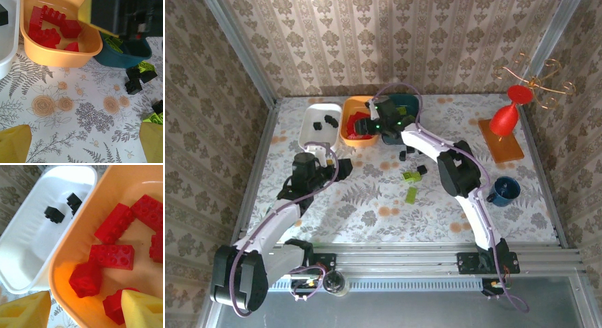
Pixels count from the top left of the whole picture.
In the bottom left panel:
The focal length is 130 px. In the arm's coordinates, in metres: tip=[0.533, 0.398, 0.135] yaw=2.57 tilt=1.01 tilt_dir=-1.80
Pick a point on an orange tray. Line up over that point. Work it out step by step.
Orange tray: at (60, 277)
Going straight down, the gripper lands at: (116, 303)
Error right in the picture: about -0.071 m
Error up in the picture: about 0.036 m
Picture right, in the arm's axes = (cos(yaw), sin(yaw)) = (cos(2.57), sin(2.57)) = (-0.841, 0.541)
Picture up, in the arm's axes = (-sin(yaw), cos(yaw)) = (-0.541, -0.841)
Move = error right * picture right + error up * picture up = -0.071 * (-0.841, 0.541) + 0.036 * (-0.541, -0.841) = (0.040, -0.069) m
New position = tip + move = (0.533, 0.398) + (0.040, -0.069) = (0.573, 0.329) m
Distance to move = sqrt(0.040^2 + (-0.069)^2) = 0.080 m
Lined up already (within 0.02 m)? 0.080 >= 0.02, so no
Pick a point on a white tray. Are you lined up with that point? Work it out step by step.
White tray: at (19, 267)
Going straight down, the gripper lands at: (116, 303)
Error right in the picture: about -0.215 m
Error up in the picture: about 0.086 m
Picture right, in the arm's axes = (cos(yaw), sin(yaw)) = (cos(2.57), sin(2.57)) = (-0.841, 0.541)
Picture up, in the arm's axes = (-sin(yaw), cos(yaw)) = (-0.541, -0.841)
Move = error right * picture right + error up * picture up = -0.215 * (-0.841, 0.541) + 0.086 * (-0.541, -0.841) = (0.134, -0.189) m
New position = tip + move = (0.533, 0.398) + (0.134, -0.189) = (0.667, 0.209) m
Distance to move = sqrt(0.134^2 + (-0.189)^2) = 0.232 m
Lined up (within 0.02 m)? 0.232 >= 0.02, so no
